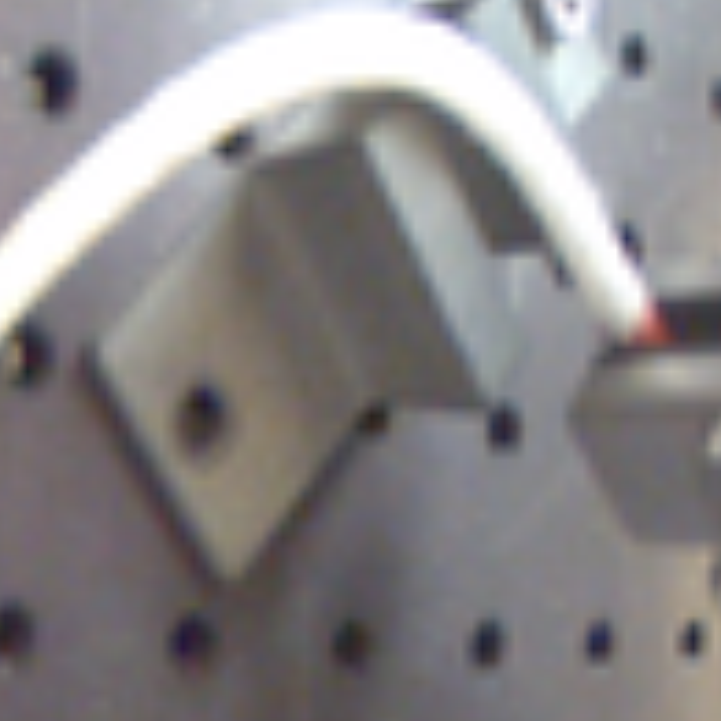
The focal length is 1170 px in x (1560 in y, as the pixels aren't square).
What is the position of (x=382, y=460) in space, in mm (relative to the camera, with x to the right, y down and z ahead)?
(3, 11, 164)

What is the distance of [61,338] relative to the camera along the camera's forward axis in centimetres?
13.7

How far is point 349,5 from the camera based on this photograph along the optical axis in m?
0.16

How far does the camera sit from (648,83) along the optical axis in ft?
0.65

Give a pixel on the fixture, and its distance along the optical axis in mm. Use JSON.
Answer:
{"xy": [293, 360], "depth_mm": 152}

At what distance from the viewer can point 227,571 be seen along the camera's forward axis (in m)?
0.14

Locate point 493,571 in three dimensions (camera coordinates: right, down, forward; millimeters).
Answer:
(20, 24, 176)

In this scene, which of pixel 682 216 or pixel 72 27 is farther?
pixel 682 216

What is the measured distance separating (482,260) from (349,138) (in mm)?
20

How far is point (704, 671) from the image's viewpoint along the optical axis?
20.7cm

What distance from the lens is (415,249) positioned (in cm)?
13.3

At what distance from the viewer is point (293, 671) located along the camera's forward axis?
15.5 cm

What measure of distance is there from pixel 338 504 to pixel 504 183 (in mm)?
40

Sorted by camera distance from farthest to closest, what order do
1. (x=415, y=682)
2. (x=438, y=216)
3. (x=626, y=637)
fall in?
(x=626, y=637) > (x=415, y=682) > (x=438, y=216)

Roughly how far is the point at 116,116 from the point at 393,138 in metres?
0.04

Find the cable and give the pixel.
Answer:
(227, 94)

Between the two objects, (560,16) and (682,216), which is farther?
(682,216)

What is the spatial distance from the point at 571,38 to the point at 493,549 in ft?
0.20

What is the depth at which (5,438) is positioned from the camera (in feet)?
0.43
